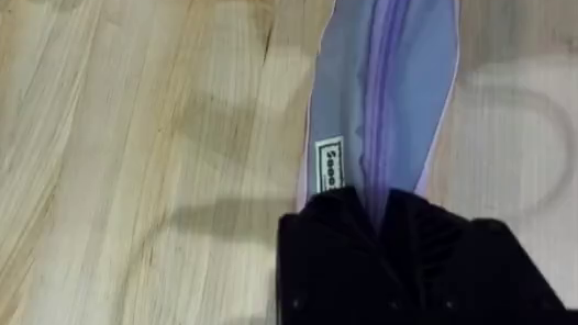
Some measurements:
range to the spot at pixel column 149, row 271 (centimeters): 27.0
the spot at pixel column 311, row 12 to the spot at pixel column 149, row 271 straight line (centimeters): 22.2
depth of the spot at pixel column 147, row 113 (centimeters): 29.4
